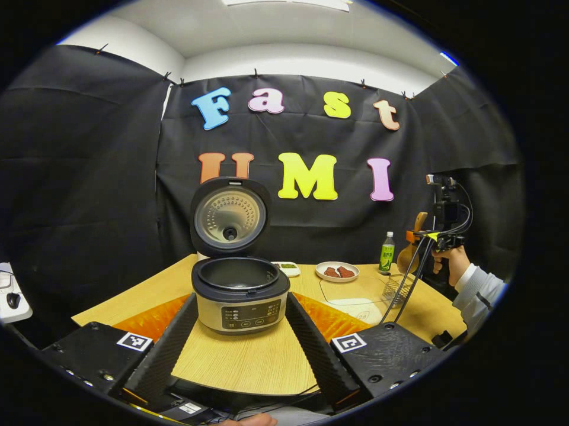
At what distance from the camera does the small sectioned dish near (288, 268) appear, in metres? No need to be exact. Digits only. 0.76
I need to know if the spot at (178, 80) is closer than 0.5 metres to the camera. No.
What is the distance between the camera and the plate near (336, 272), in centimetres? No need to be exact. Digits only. 74
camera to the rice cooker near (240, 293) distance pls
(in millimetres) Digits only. 316
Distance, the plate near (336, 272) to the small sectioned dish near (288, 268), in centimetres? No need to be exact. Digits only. 20
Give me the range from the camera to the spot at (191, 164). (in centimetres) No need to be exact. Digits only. 91
